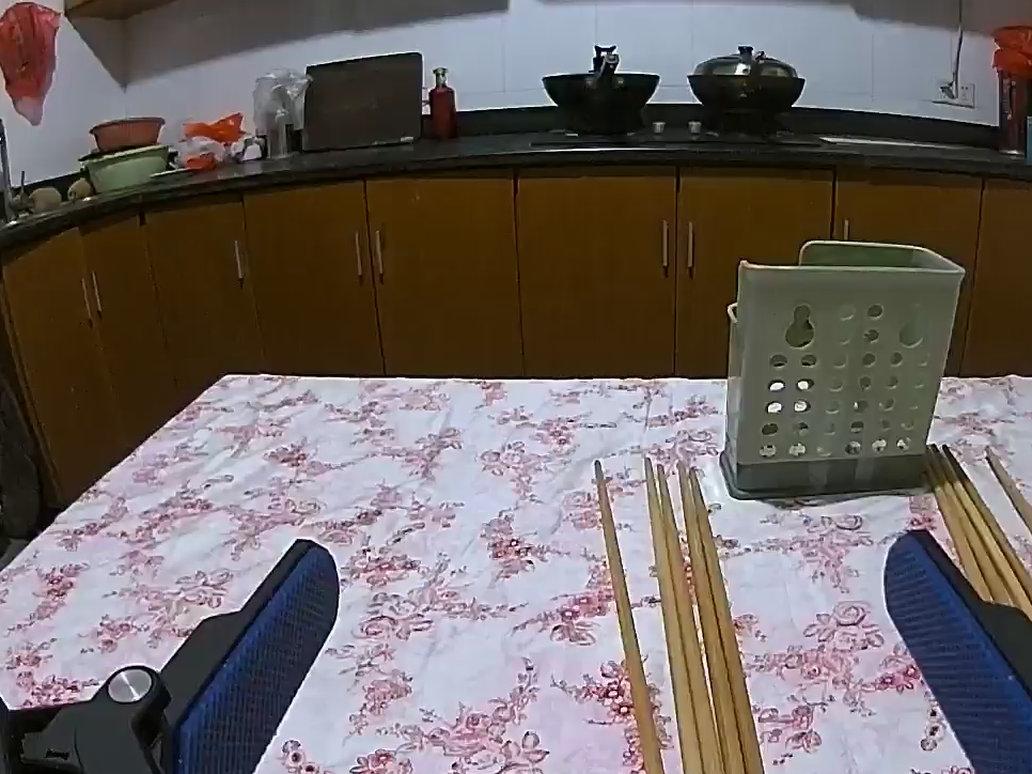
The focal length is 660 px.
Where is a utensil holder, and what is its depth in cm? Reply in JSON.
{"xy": [840, 375], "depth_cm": 36.5}
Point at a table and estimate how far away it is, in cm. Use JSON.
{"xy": [423, 728], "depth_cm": 22.9}
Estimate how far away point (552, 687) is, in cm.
25.5
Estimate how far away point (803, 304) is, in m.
0.35
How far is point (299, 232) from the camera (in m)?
1.57
